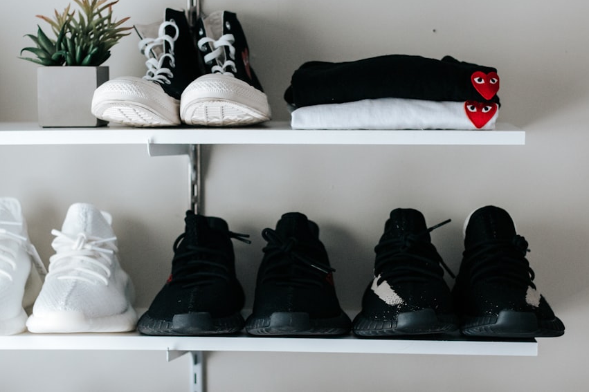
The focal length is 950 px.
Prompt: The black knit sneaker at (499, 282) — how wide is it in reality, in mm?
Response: 94 mm, roughly.

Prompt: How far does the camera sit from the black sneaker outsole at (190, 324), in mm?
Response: That's 1049 mm.

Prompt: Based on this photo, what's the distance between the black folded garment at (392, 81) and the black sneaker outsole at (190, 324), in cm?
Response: About 35.2 cm.

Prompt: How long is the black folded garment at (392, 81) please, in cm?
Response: I'd say 23.8 cm.

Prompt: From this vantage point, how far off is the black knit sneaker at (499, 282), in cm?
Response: Maybe 107.2 cm.

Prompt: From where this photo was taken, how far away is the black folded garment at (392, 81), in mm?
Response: About 1057 mm.

